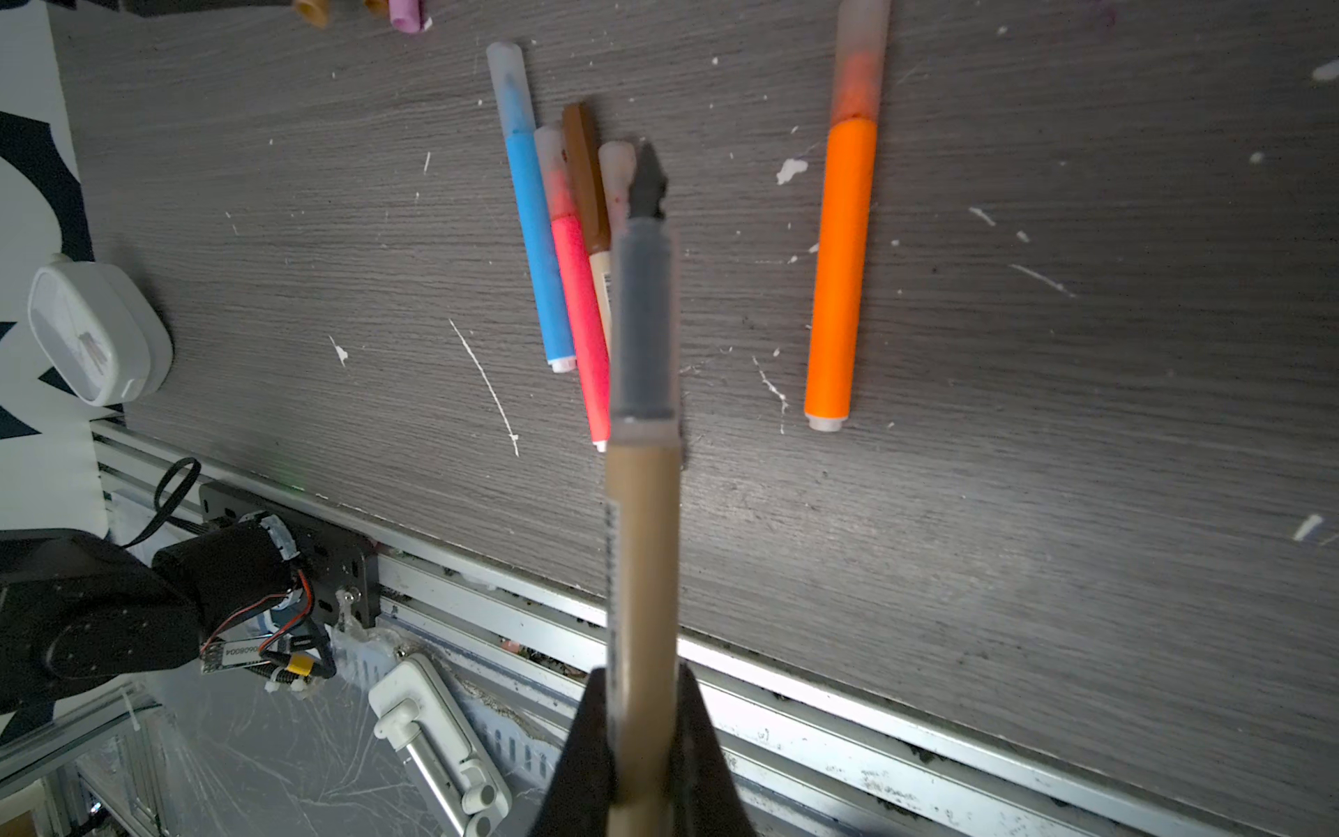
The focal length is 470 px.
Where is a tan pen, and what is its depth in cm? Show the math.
Position in the image: (639, 460)
Opposite edges: (606, 490), (678, 490)
Span in the image = 678 - 606 = 72 px
Physical span: about 1.1 cm
Depth = focal length * physical span / span in the image = 470 * 1.1 / 72 = 7.2 cm
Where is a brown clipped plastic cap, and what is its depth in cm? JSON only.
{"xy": [579, 126], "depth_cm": 19.1}
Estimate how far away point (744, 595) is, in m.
0.213
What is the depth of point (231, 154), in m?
0.308
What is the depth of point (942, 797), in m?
0.190
